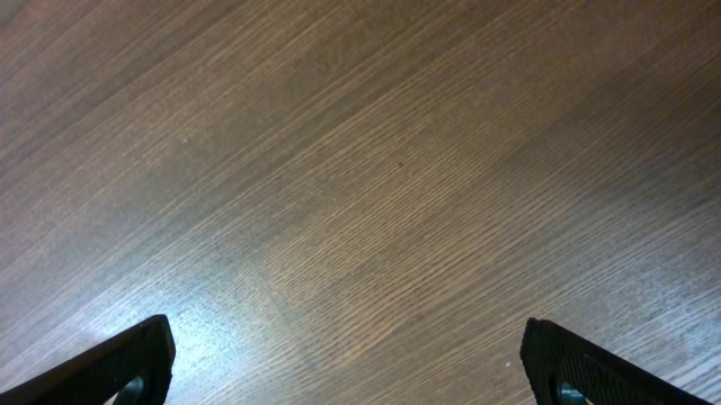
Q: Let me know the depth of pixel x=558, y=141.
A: 0.24 meters
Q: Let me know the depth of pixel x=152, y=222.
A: 0.28 meters
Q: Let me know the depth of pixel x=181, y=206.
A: 0.28 meters
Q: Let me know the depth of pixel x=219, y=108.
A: 0.28 meters
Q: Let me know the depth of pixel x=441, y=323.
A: 0.25 meters
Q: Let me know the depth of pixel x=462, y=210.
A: 0.25 meters
